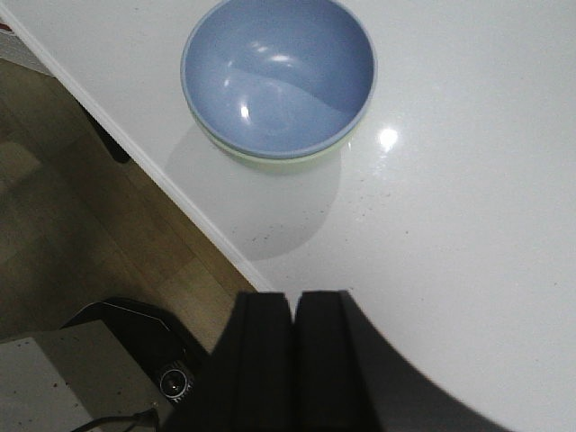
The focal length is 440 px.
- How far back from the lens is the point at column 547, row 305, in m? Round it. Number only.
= 0.32
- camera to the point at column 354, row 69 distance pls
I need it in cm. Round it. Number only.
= 33
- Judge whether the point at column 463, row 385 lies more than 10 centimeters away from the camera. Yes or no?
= yes
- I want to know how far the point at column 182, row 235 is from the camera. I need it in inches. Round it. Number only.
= 48
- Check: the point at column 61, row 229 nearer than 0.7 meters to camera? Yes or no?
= no
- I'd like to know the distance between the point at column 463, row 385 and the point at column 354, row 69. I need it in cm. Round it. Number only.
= 23
